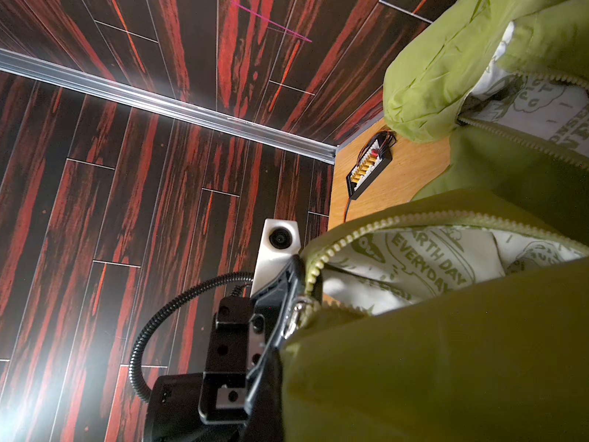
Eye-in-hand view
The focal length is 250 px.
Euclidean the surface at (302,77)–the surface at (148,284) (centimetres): 60.9
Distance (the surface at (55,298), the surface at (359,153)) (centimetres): 79.8
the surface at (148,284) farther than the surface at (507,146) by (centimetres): 38.0
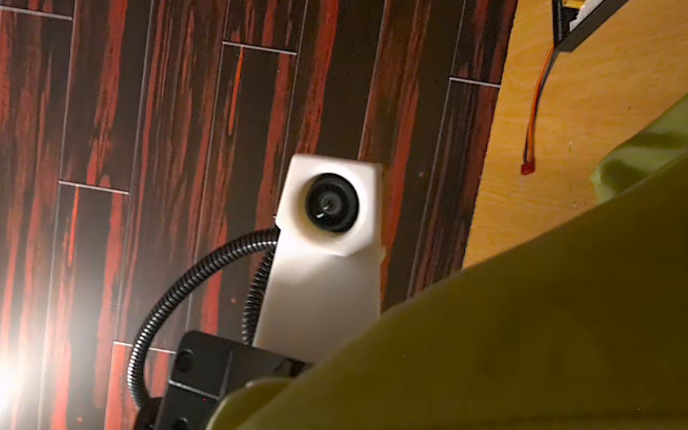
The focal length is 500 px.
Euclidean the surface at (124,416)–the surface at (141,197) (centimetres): 34.3
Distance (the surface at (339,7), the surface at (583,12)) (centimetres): 32.0
